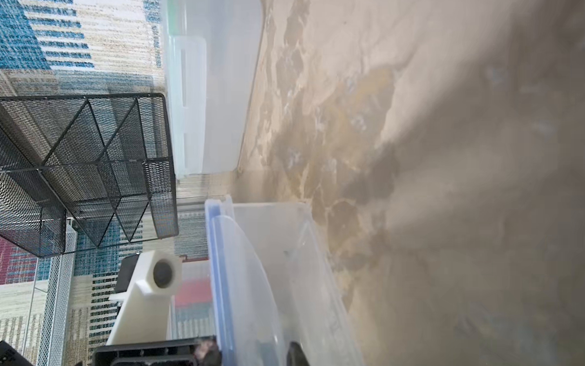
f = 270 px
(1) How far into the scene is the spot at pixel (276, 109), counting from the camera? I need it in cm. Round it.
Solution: 21 centimetres
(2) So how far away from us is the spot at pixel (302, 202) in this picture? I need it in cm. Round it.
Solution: 17 centimetres
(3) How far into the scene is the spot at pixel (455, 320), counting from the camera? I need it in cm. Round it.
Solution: 9 centimetres
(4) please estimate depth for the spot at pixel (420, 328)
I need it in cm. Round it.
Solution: 10 centimetres
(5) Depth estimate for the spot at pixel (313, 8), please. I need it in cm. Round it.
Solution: 15 centimetres
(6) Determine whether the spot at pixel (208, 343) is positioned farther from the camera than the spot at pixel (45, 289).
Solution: no
